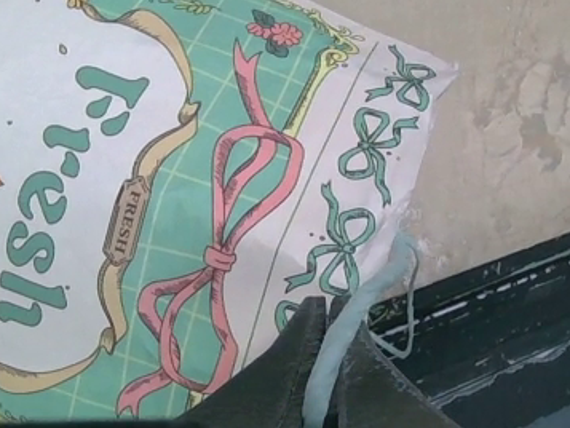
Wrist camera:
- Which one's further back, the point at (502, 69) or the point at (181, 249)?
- the point at (502, 69)
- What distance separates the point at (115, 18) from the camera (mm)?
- about 198 millimeters
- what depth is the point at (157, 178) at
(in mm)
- about 192 millimeters
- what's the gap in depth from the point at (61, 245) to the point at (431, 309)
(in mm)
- about 236 millimeters
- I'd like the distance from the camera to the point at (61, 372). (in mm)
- about 205 millimeters
